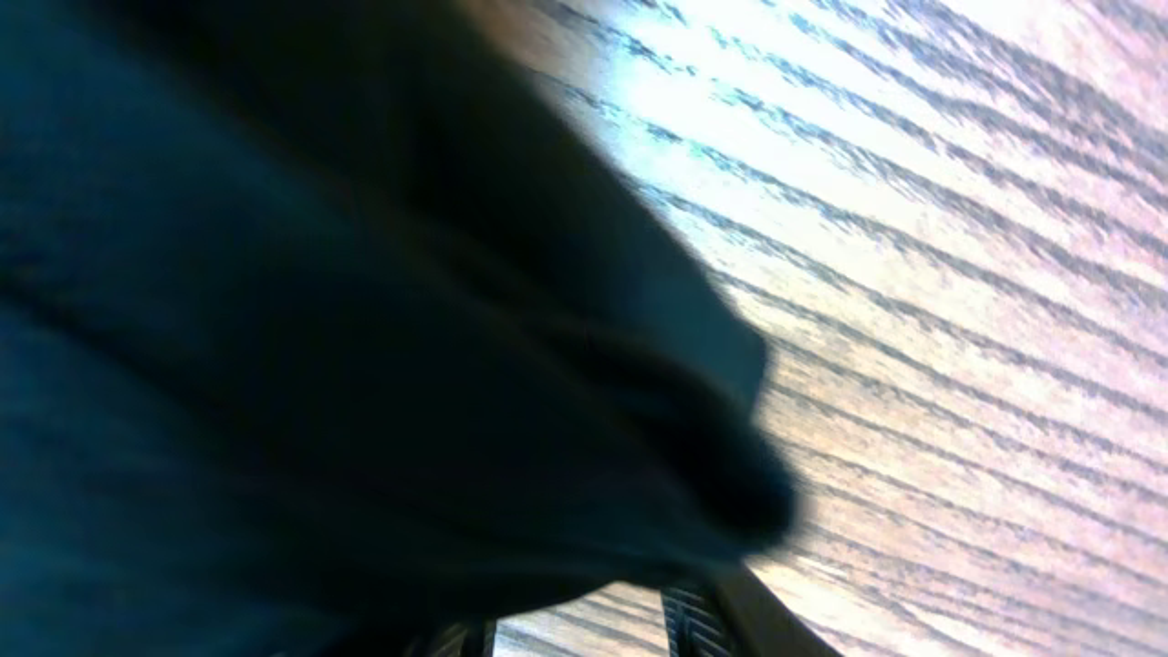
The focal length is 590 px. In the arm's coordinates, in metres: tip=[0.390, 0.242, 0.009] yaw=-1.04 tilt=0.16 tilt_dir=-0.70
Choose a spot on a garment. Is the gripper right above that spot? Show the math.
Garment: at (384, 365)
Where the gripper would land: (572, 518)
Offset right in the image ≈ -0.028 m
Offset up in the image ≈ 0.027 m
Image right, in the arm's axes = (cos(yaw), sin(yaw)) = (cos(-1.04), sin(-1.04)) = (0.506, -0.862)
Image up, in the arm's axes = (-sin(yaw), cos(yaw)) = (0.862, 0.506)
Move = offset right * image right + offset up * image up = -0.028 * (0.506, -0.862) + 0.027 * (0.862, 0.506) = (0.009, 0.038) m
Goal = tip + move = (0.390, 0.242) + (0.009, 0.038) = (0.399, 0.280) m
Length of the move = sqrt(0.009^2 + 0.038^2) = 0.039 m
Lined up (within 0.02 m)? 0.039 >= 0.02, so no
